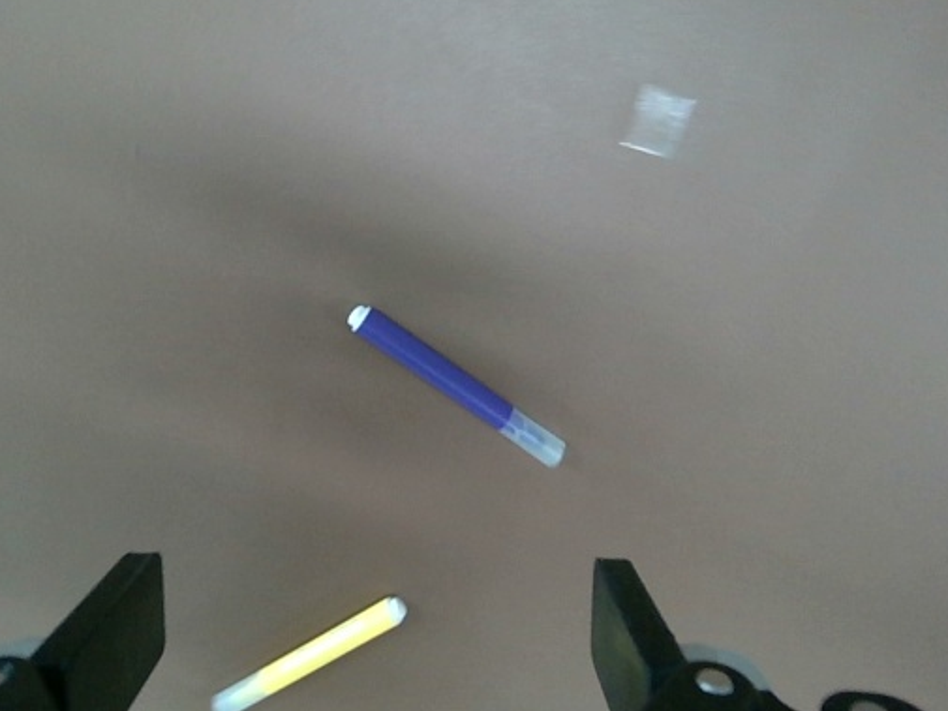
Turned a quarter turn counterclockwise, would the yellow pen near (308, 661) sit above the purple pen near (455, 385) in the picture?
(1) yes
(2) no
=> (2) no
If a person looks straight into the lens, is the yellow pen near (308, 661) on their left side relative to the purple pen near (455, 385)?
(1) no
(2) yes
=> (1) no
